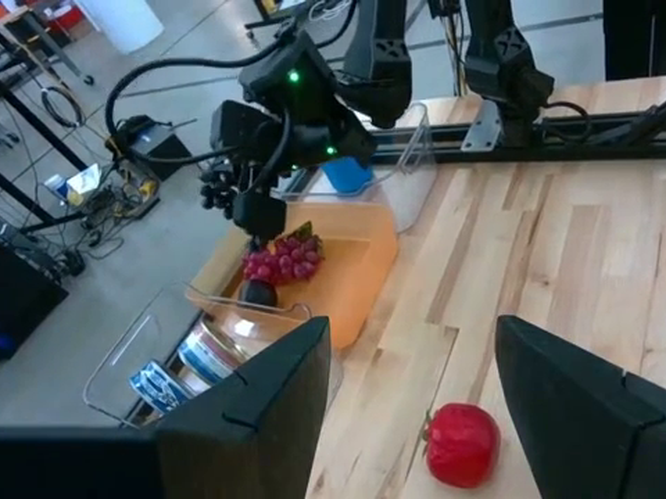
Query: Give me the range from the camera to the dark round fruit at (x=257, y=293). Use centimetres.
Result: Close to 59.4 centimetres.
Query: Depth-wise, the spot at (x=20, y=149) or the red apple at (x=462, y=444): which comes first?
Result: That's the red apple at (x=462, y=444).
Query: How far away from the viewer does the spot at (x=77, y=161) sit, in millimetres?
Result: Somewhere near 3381 millimetres.
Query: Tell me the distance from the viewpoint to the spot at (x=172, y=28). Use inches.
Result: About 222.7 inches.
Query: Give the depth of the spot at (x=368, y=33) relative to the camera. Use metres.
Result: It's about 0.443 metres away.
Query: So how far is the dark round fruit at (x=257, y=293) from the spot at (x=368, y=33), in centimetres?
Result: Somewhere around 33.7 centimetres.
